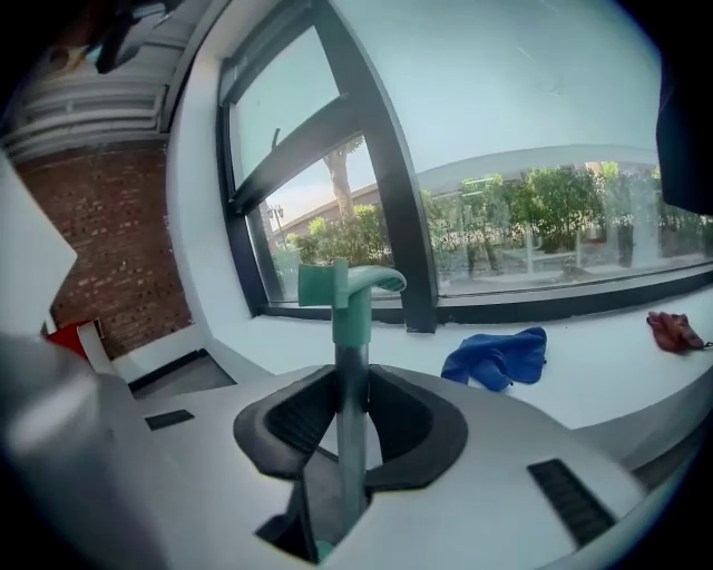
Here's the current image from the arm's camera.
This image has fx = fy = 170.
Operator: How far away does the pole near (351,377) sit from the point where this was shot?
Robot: Looks like 91 millimeters.
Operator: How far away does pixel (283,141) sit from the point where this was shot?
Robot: Looks like 500 millimeters.
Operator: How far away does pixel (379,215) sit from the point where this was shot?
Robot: Looks like 501 millimeters.
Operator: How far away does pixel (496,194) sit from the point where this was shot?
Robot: Looks like 320 millimeters.
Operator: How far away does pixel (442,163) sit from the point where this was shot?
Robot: Looks like 360 millimeters.
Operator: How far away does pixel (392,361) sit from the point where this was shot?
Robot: Looks like 329 millimeters.
